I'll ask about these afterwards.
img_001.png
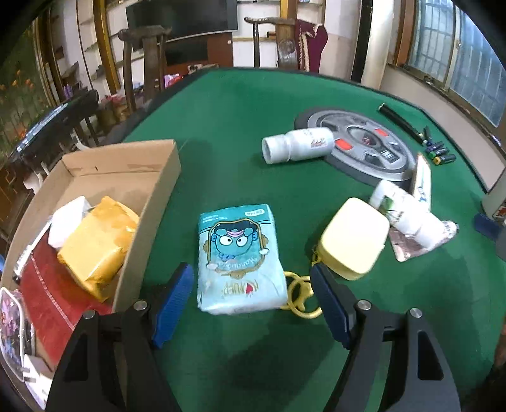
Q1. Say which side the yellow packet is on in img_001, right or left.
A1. Left

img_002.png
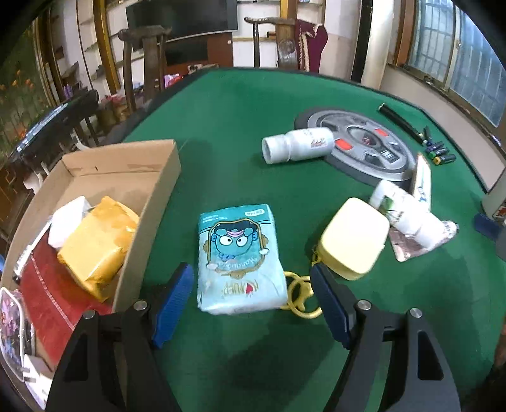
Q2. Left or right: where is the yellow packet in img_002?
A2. Left

